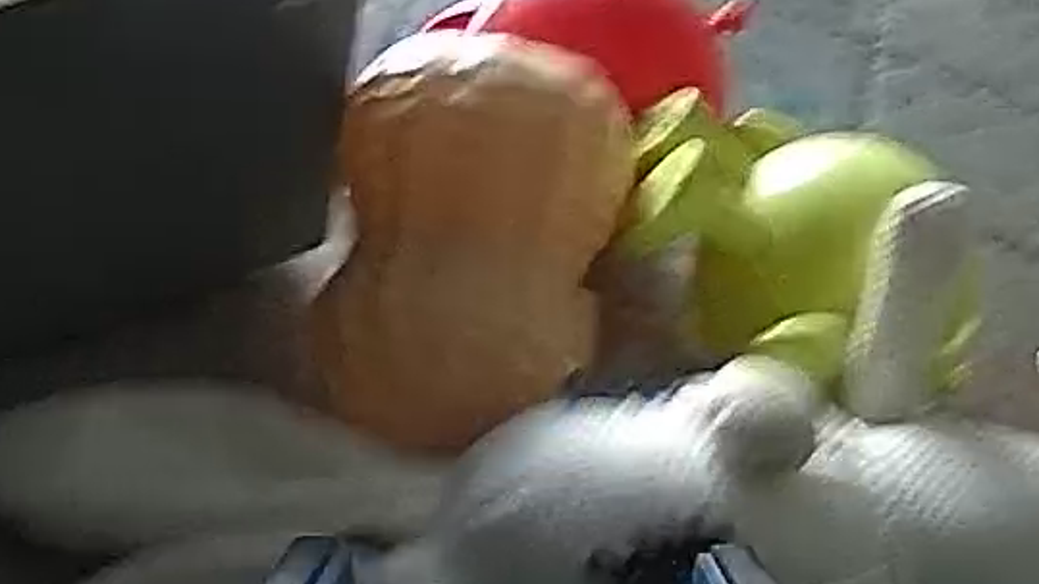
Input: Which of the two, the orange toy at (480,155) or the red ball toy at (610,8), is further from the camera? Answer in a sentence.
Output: Of the orange toy at (480,155) and the red ball toy at (610,8), the more remote from the camera is the red ball toy.
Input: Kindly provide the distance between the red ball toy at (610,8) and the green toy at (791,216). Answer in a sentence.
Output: distance from the red ball toy at (610,8) to the green toy at (791,216) is roughly 5.0 cm
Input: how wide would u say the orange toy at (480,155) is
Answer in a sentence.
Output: The physical width of the orange toy at (480,155) comes out to 3.5 cm.
